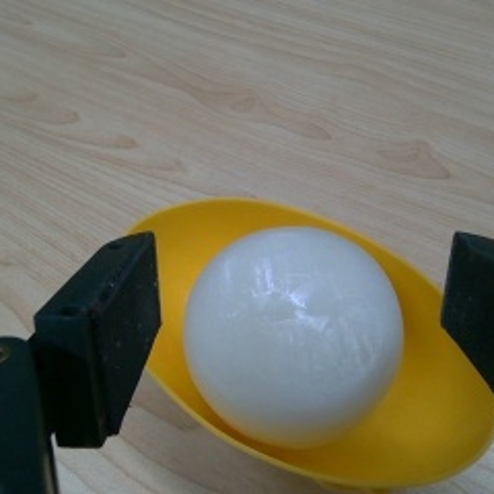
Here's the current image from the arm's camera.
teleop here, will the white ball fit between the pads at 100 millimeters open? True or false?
True
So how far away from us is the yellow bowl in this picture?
128 millimeters
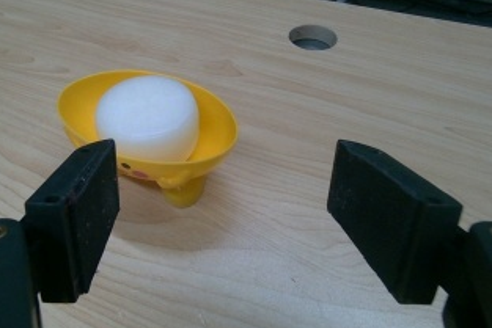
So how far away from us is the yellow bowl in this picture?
200 millimeters
